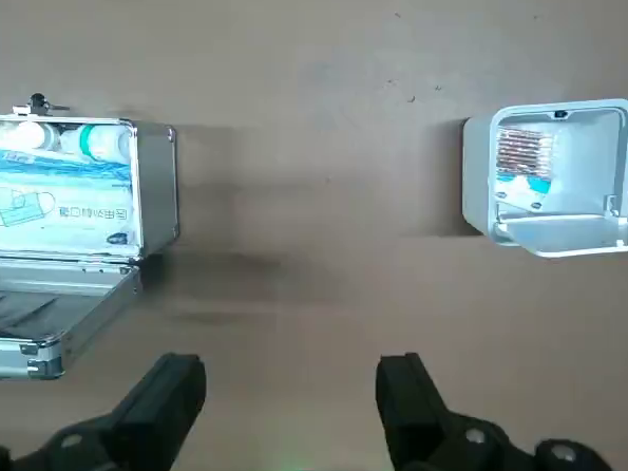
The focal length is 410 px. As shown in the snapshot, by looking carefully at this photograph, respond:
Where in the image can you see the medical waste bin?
(552, 180)

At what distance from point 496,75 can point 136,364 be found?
0.66m

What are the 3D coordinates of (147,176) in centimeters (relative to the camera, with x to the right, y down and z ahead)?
(-19.2, -6.8, 47.2)

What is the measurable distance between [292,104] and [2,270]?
0.40m

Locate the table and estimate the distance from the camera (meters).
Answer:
(315, 53), 0.518 meters

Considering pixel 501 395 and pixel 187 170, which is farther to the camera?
pixel 501 395

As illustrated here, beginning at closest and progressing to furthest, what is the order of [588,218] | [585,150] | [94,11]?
[588,218] → [585,150] → [94,11]

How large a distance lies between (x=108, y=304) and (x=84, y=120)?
19.9 cm

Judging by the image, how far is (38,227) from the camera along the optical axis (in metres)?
0.47

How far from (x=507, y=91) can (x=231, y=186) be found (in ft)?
1.25

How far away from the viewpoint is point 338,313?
596 millimetres

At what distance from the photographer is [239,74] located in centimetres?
52.8

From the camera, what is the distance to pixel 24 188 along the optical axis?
18.21 inches

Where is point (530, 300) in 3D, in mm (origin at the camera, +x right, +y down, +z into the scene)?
(309, 93, 577)

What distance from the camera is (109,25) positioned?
0.52 metres

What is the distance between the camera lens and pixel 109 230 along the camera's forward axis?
0.47m

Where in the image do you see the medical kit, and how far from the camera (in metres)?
(72,189), 0.461 metres

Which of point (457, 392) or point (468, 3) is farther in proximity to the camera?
point (457, 392)

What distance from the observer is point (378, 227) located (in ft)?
1.85

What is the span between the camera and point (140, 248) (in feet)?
1.54
